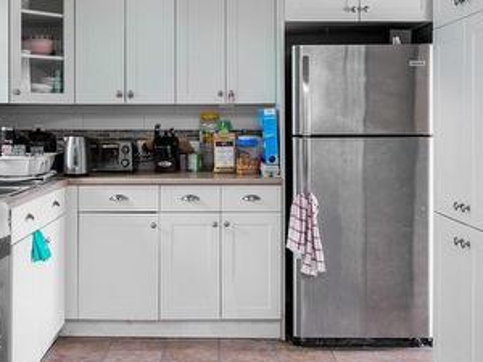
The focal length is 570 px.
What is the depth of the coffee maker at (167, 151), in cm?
347.3
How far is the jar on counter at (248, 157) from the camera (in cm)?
342.6
